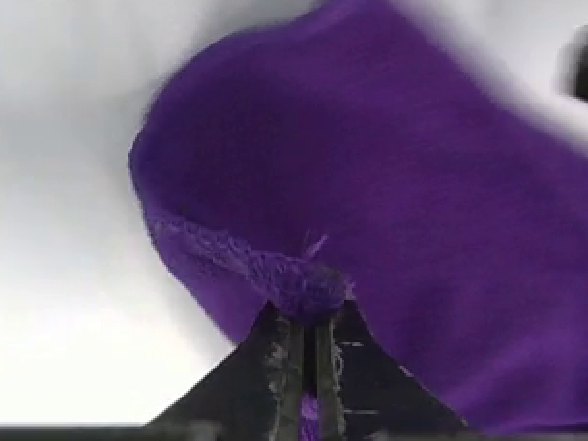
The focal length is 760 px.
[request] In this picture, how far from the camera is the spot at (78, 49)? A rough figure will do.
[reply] 16cm
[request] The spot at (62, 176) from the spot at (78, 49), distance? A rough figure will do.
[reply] 3cm
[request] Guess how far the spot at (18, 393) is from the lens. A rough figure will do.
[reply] 19cm
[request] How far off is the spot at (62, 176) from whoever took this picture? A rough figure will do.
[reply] 17cm
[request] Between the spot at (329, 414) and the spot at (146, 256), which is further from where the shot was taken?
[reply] the spot at (146, 256)
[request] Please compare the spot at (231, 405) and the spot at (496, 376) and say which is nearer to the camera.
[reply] the spot at (231, 405)
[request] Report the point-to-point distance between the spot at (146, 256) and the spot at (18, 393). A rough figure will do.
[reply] 5cm
